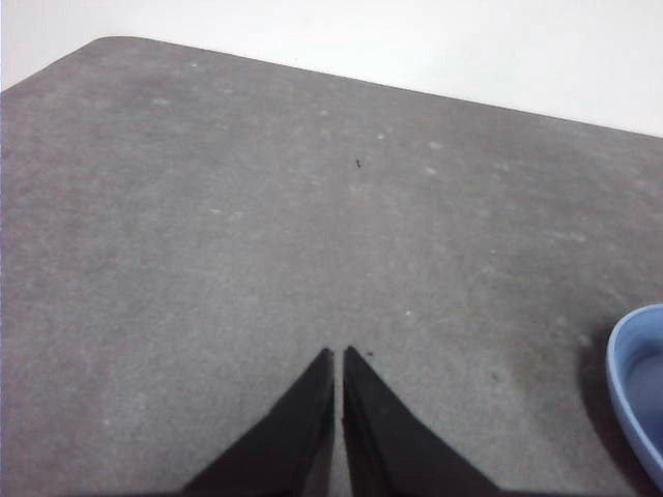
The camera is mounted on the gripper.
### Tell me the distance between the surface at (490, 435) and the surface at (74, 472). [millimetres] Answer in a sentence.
The 3D distance between the surface at (490, 435) and the surface at (74, 472) comes to 189 millimetres.

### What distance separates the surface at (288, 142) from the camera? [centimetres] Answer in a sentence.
From where the picture was taken, the surface at (288, 142) is about 47 centimetres away.

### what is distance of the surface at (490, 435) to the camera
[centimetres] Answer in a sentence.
From the viewpoint of this photo, the surface at (490, 435) is 24 centimetres away.

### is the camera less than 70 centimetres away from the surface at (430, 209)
yes

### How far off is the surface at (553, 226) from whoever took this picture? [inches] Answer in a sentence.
The camera sees the surface at (553, 226) at a depth of 17 inches.

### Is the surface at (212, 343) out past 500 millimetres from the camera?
no

